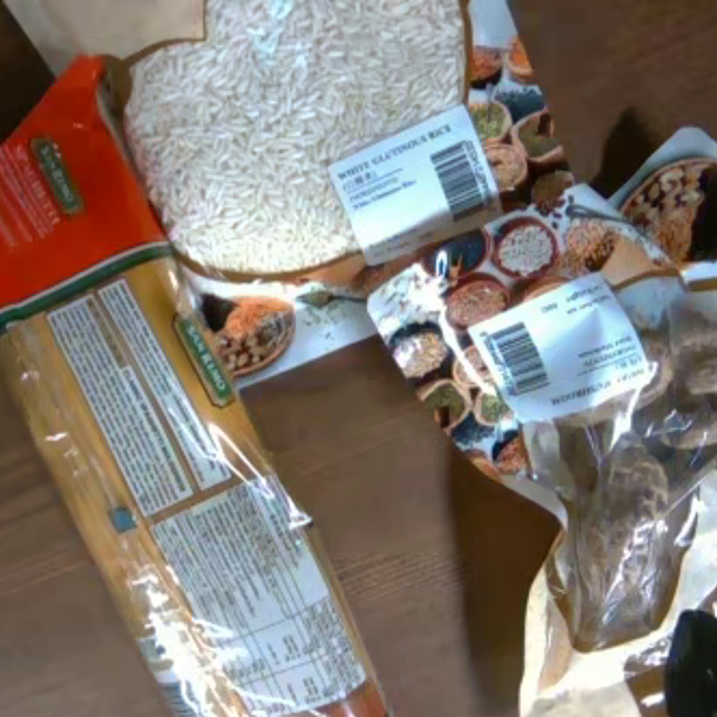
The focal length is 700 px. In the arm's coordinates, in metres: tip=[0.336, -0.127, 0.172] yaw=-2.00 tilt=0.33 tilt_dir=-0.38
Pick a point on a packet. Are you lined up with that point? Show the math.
Packet: at (197, 532)
Where the gripper would land: (335, 428)
Error right in the picture ≈ -0.045 m
Error up in the picture ≈ -0.028 m
Picture right, in the arm's axes = (cos(yaw), sin(yaw)) = (cos(-2.00), sin(-2.00)) = (-0.416, -0.909)
Picture up, in the arm's axes = (-sin(yaw), cos(yaw)) = (0.909, -0.416)
Move = error right × picture right + error up × picture up = -0.045 × (-0.416, -0.909) + (-0.028) × (0.909, -0.416) = (-0.007, 0.053) m
Goal = tip + move = (0.336, -0.127) + (-0.007, 0.053) = (0.329, -0.074) m
Distance to move = √((-0.007)² + 0.053²) = 0.053 m
Lined up (within 0.02 m)? 0.053 ≥ 0.02, so no
